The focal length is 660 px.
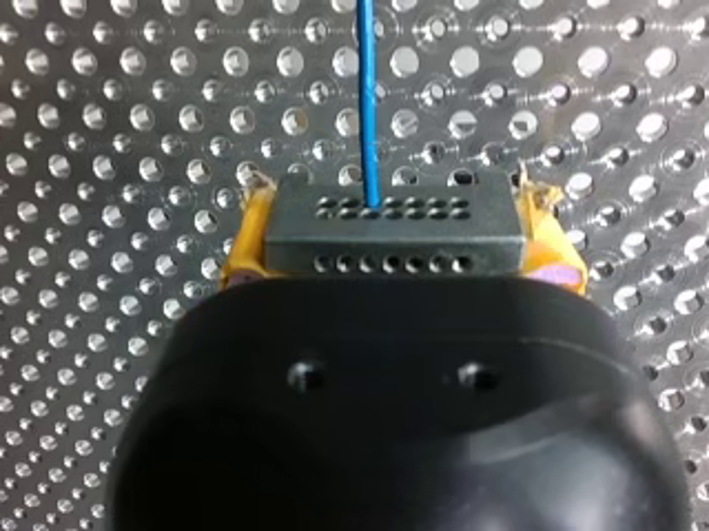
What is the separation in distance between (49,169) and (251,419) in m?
0.239

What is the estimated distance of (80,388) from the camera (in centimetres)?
31.6

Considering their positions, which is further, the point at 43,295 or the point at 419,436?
the point at 43,295

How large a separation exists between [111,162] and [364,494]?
0.761ft

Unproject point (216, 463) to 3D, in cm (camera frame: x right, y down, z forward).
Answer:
(-1.4, 2.0, 6.8)

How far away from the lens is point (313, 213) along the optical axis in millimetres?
116

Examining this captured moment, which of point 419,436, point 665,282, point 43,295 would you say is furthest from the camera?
point 43,295

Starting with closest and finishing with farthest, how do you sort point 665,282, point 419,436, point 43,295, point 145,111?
point 419,436
point 665,282
point 145,111
point 43,295

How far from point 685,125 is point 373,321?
17.3 centimetres

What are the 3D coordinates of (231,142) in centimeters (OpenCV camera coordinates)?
(-4.6, -4.6, 24.9)

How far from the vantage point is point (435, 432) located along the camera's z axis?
0.216 feet

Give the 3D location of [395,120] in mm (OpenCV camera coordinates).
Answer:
(14, -51, 231)

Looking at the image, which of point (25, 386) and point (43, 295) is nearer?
point (43, 295)

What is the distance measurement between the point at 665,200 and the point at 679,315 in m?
0.043

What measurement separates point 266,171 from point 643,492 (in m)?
0.200

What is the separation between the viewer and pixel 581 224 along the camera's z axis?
229 millimetres

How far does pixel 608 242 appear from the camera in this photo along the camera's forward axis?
9.04 inches

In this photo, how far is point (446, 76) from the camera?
22.1 cm

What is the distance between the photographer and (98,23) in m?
0.243

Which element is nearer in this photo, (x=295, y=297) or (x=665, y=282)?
(x=295, y=297)

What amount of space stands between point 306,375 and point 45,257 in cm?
25.5

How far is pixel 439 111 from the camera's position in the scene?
22.6cm

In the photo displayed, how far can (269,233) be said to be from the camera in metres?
0.111
